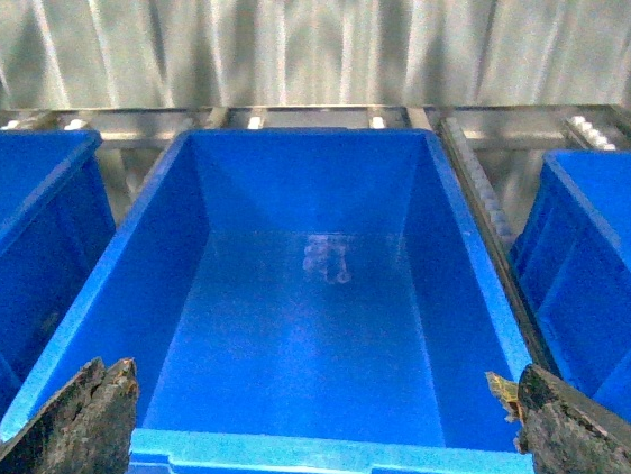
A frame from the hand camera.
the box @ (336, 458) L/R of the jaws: right
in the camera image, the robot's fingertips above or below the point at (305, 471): above
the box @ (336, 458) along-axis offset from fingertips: 94 mm
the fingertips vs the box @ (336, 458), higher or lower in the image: higher
